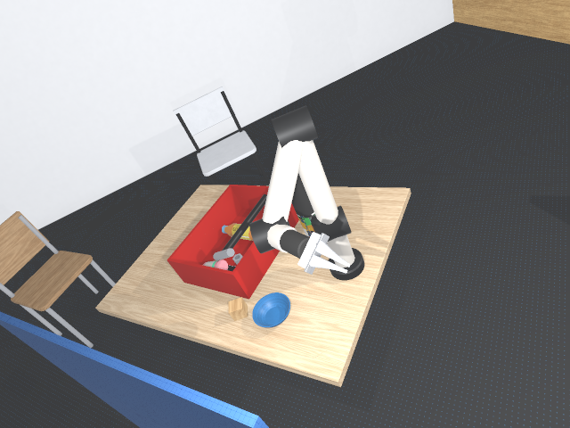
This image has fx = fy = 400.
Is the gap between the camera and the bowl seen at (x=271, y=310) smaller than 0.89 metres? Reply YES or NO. NO
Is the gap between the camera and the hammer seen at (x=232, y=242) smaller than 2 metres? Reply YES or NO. YES
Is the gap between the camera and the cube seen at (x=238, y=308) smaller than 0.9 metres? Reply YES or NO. NO
